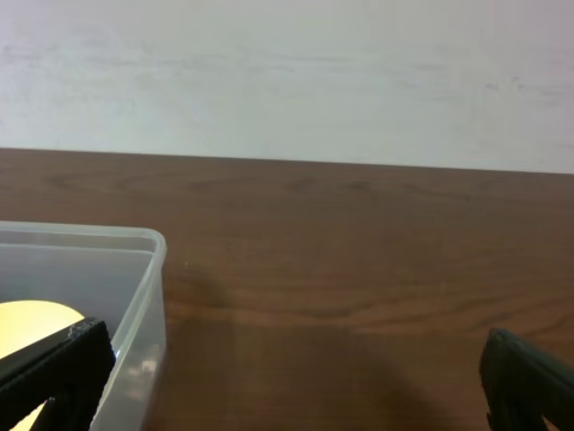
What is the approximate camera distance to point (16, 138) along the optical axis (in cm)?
60.6

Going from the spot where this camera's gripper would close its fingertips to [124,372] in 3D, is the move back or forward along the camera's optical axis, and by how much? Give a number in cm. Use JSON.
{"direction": "forward", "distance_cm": 10.5}

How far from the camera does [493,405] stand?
8.9 cm

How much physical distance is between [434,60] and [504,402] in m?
0.52

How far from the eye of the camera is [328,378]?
11.06 inches

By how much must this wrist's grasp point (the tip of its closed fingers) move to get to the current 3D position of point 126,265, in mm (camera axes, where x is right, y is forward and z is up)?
(-109, 167, 1)

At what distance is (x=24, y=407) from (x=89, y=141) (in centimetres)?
61.1

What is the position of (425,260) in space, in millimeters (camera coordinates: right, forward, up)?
(145, 405, -47)

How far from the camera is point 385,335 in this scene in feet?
1.04

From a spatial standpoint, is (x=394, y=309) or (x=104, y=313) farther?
(x=394, y=309)

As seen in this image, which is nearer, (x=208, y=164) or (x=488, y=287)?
(x=488, y=287)

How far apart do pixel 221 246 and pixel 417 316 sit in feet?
0.68

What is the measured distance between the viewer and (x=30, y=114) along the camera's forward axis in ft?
1.91

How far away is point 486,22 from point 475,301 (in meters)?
0.36

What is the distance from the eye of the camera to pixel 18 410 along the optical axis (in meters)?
0.07

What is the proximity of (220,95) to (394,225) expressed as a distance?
0.992 ft

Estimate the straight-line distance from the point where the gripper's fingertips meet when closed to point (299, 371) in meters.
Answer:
0.21

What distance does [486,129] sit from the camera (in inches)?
22.17

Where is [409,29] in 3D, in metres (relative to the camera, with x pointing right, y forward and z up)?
(0.159, 0.499, 0.242)

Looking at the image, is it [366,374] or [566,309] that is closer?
[366,374]

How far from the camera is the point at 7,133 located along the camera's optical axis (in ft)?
1.97

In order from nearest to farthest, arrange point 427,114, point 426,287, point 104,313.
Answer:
point 104,313 → point 426,287 → point 427,114

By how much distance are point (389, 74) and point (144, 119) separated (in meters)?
0.36

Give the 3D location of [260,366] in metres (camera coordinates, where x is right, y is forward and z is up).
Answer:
(-0.020, 0.288, -0.112)

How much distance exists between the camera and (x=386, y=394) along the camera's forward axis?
0.891 ft

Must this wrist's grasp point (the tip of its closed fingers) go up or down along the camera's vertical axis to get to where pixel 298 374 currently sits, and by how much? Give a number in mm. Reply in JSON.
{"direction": "down", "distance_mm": 82}

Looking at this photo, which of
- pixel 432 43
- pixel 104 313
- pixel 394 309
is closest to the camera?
pixel 104 313
